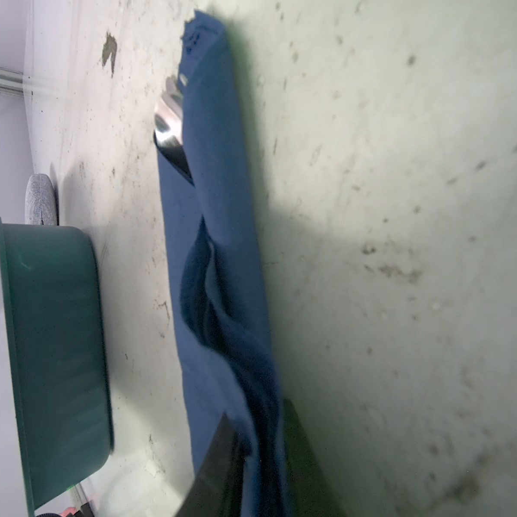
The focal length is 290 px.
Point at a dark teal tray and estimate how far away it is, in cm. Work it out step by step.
Position in the image: (45, 255)
Edges: (44, 225), (70, 486)
Size in the image = √((70 - 44)² + (486 - 225)²) = 262 px
True size ≈ 21.0 cm
Distance = focal length · true size / size in the image = 290 · 21.0 / 262 = 23.2 cm
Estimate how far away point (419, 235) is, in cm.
6.2
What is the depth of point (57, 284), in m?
0.234
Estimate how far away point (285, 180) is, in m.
0.086
